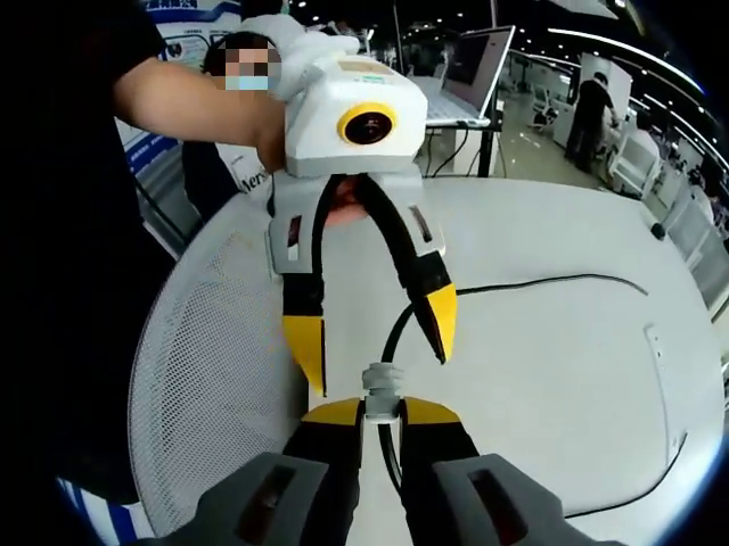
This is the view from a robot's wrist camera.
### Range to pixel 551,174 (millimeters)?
1866mm

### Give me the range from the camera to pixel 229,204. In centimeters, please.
25cm

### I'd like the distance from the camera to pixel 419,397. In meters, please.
0.24m

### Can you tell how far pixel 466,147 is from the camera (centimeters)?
160cm

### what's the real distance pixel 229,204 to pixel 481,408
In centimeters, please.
38cm

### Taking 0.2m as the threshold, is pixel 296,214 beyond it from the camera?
no

